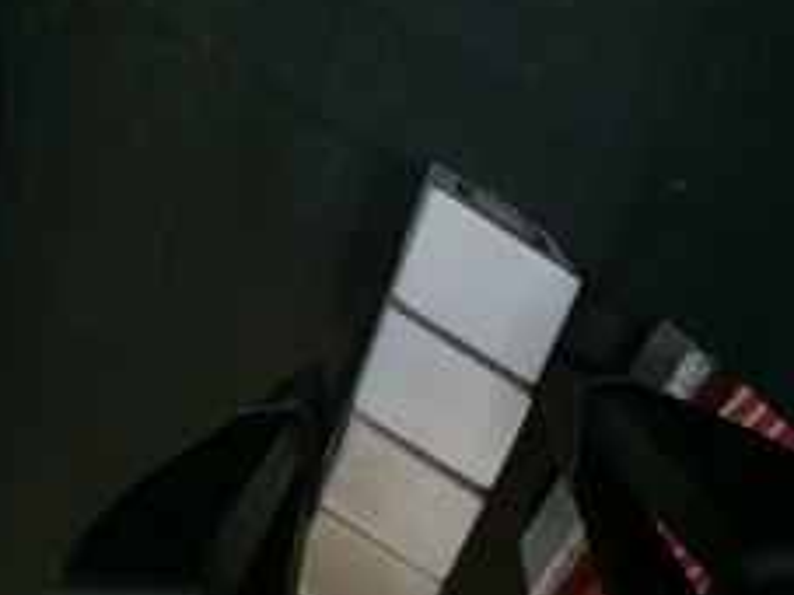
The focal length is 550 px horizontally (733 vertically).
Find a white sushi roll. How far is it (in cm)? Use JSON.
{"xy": [449, 393], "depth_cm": 13.1}
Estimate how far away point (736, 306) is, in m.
0.159
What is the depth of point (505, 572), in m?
0.187
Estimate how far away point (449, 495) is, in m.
0.138
